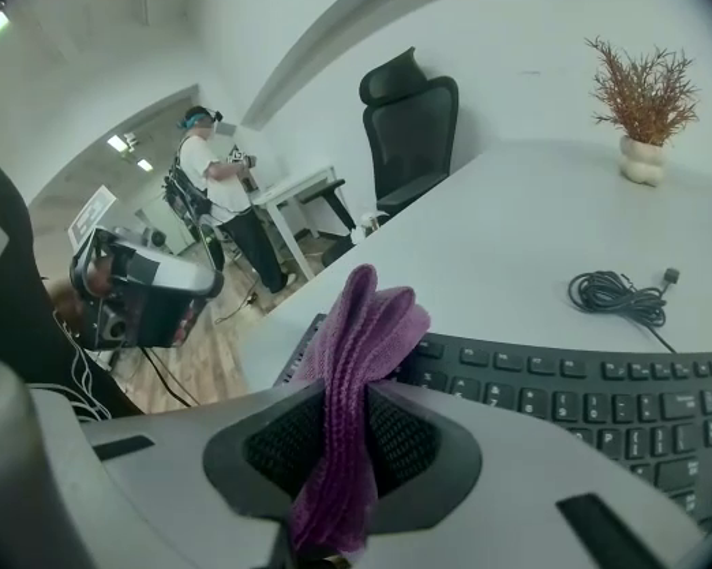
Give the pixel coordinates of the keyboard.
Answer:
(594,393)

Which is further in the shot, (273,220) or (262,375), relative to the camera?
(273,220)

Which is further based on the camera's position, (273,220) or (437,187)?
(273,220)

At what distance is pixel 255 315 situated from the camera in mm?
1687

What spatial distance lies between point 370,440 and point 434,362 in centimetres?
5.9

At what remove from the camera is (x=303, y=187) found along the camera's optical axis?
133.1 cm

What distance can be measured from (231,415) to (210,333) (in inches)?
87.01

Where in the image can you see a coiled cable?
(617,295)

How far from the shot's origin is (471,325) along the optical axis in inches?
5.88

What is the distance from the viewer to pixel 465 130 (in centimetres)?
65.9

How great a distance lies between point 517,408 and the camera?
0.08 meters

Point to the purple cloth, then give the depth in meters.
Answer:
(362,326), 0.103 meters

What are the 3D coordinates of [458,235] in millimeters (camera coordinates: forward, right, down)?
(242, 129, -61)

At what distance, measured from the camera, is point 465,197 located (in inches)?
12.45

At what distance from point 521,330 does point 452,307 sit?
2.29 inches

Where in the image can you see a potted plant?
(645, 107)

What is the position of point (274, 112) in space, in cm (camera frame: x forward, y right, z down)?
(134.8, -66.1, -143.0)

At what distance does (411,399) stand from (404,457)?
2.4 cm

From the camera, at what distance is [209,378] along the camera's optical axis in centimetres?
129.3

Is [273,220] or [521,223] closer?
[521,223]

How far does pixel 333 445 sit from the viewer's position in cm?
8.6
